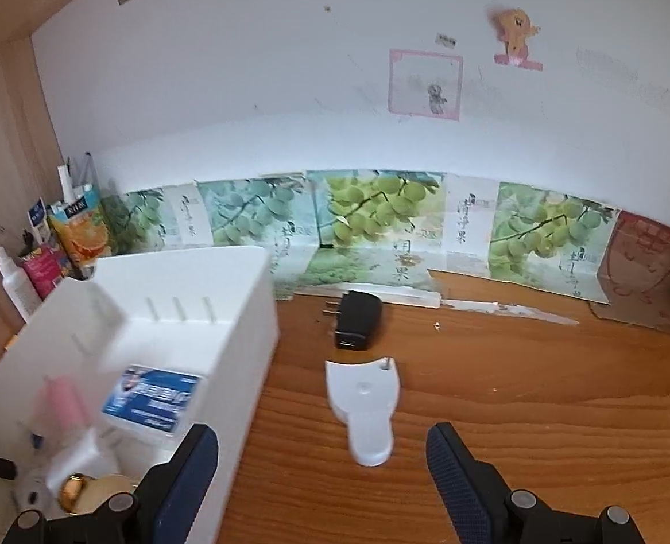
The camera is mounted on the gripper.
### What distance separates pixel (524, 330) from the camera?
Approximately 31.1 centimeters.

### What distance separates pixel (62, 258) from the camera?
Approximately 41.8 centimeters.

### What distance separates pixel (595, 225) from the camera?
Approximately 33.6 centimeters.

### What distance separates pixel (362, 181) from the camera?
Approximately 39.6 centimeters.

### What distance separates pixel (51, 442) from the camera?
Approximately 21.1 centimeters.

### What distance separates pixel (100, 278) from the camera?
Approximately 31.2 centimeters.

